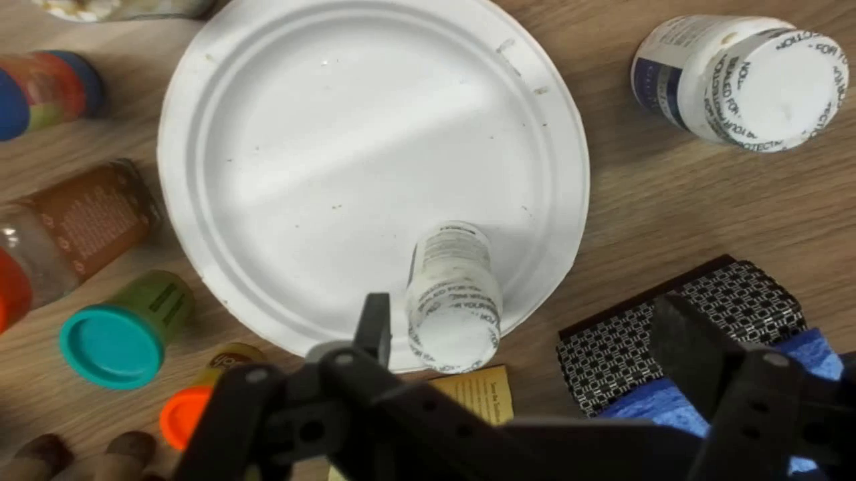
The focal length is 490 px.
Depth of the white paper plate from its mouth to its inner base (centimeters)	1.9
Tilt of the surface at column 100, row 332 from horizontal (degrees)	5
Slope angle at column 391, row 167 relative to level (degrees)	0
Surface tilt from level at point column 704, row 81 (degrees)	84
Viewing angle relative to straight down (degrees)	26
